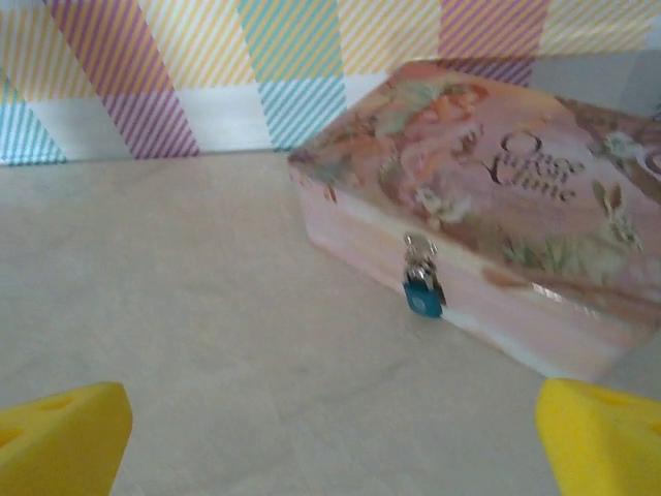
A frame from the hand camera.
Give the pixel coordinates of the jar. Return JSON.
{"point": null}
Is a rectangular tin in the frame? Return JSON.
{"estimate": true}
